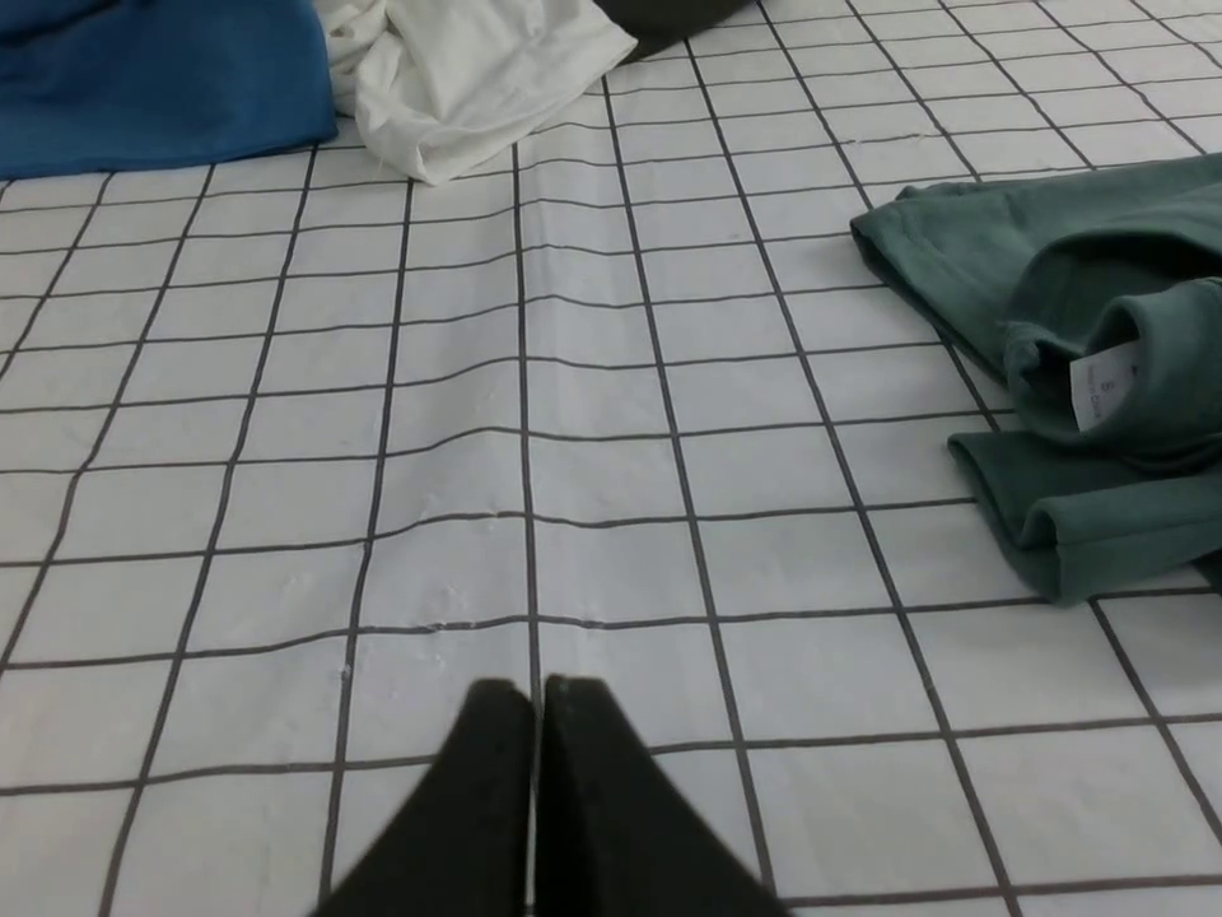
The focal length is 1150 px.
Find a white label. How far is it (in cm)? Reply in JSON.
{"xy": [1102, 386], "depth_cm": 29.6}
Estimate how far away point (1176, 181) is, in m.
0.44
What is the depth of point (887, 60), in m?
0.58
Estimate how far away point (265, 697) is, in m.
0.29
